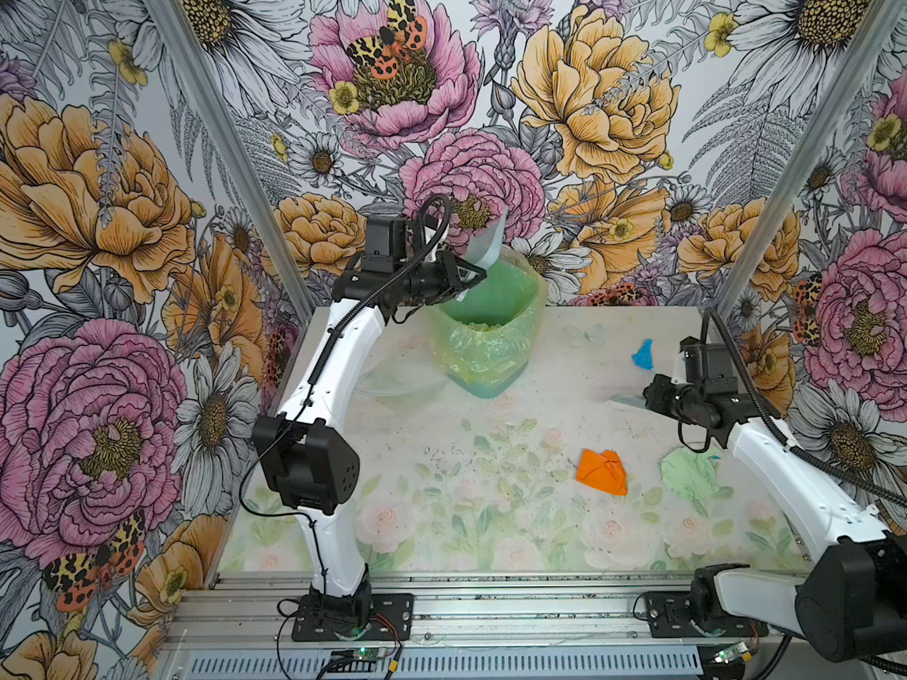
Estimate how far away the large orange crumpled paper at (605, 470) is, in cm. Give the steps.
Endpoints: (600, 490), (610, 450)
Real size ≈ 8.8 cm
Size in pixels = √((610 − 600)² + (490 − 450)²) = 41 px
Focal length ≈ 430 px
Depth = focal length × real size ÷ size in pixels = 430 × 8.8 ÷ 41 = 92.3 cm
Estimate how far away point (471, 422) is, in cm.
99.9
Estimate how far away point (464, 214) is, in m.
1.038
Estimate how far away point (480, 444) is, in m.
0.965
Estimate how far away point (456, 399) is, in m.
1.045
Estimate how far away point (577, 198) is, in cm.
101.2
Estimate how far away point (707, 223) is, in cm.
107.1
